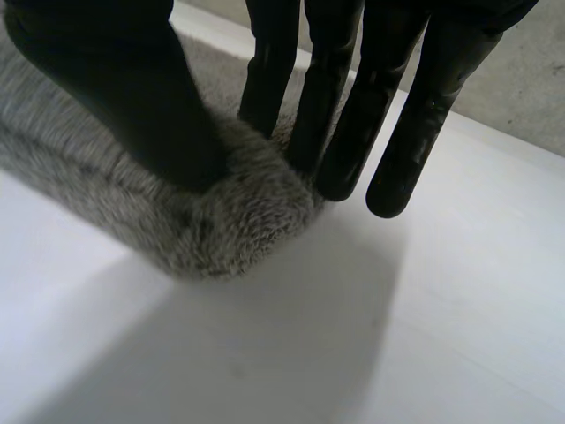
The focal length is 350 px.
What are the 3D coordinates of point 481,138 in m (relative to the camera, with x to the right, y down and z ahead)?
(0.286, -0.100, 0.489)

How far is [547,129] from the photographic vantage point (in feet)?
1.74

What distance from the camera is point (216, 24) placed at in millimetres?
636

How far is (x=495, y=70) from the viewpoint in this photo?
0.53m

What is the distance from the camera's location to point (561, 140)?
530mm

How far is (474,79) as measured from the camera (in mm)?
548

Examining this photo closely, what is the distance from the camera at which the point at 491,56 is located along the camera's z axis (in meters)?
0.53

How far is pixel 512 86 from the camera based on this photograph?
0.53 metres

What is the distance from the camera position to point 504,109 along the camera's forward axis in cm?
54.6

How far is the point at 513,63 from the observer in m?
0.52
